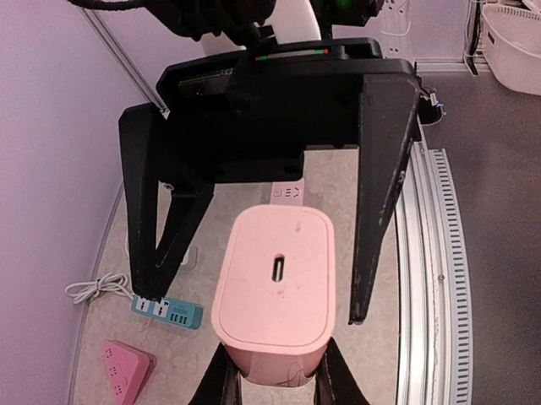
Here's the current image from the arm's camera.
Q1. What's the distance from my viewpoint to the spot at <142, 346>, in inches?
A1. 21.3 in

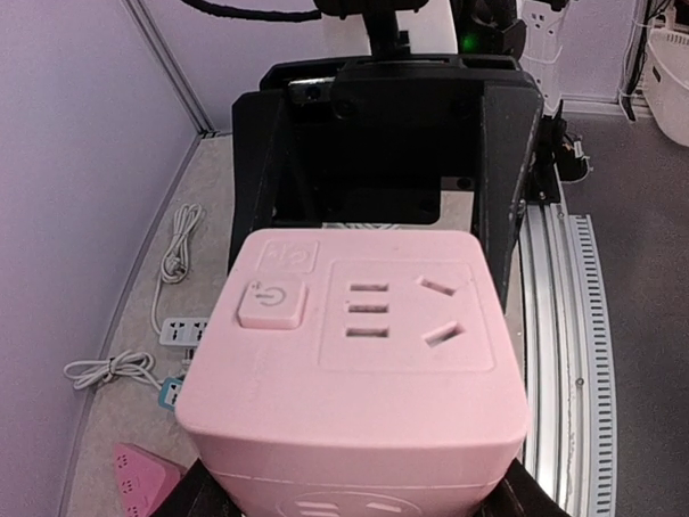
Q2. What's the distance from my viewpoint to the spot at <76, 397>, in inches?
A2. 23.6 in

